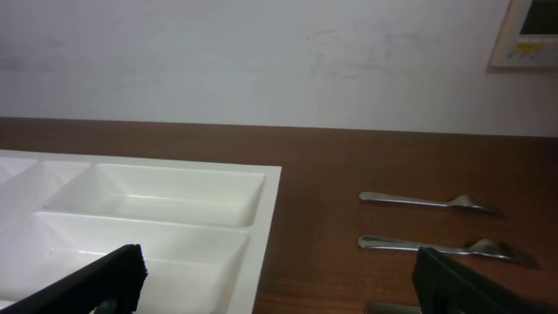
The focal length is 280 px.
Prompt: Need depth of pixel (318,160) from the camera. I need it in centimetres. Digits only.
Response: 49.3

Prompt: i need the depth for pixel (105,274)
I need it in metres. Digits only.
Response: 0.075

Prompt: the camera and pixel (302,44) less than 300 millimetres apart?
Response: No

